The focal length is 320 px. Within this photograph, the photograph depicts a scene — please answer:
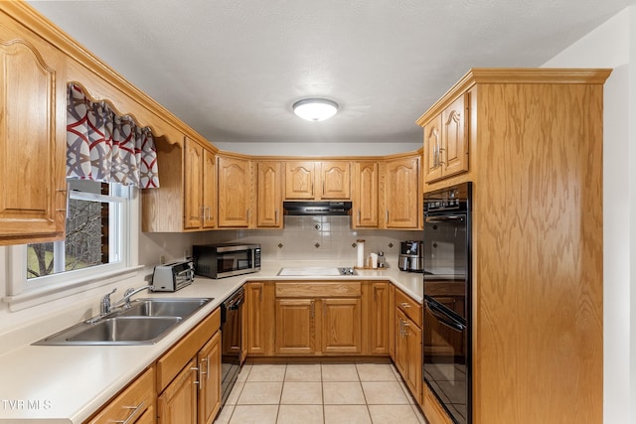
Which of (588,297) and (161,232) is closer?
(588,297)

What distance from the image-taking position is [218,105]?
2.65 m

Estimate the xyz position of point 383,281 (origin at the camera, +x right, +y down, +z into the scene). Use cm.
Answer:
(65, 69, 320)

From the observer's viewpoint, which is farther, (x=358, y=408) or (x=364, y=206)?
(x=364, y=206)

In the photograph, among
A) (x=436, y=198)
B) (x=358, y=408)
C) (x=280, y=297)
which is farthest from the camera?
(x=280, y=297)

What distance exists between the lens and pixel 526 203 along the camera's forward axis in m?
1.57

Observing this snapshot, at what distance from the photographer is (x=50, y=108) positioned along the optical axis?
1212 mm

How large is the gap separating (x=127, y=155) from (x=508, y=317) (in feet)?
7.96

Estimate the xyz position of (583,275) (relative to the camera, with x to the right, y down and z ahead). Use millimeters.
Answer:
(1295, 310, 1571)

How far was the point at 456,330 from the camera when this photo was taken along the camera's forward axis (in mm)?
1720

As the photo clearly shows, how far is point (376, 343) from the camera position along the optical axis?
3193 mm

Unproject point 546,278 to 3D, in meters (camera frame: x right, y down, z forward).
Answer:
(1.11, 0.32, 1.57)

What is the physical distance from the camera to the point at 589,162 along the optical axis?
1.56m

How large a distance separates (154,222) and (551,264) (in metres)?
2.63

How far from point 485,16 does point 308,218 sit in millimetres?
2725

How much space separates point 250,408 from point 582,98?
2861 mm

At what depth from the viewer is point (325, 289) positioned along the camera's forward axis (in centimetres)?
319

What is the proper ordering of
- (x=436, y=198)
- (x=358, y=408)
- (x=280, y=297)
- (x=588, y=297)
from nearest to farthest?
(x=588, y=297) → (x=436, y=198) → (x=358, y=408) → (x=280, y=297)

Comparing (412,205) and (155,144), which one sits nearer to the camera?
(155,144)

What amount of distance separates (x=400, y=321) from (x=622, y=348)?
5.06ft

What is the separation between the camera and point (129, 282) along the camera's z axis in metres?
2.39

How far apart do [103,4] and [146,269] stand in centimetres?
188

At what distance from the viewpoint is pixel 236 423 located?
7.48ft
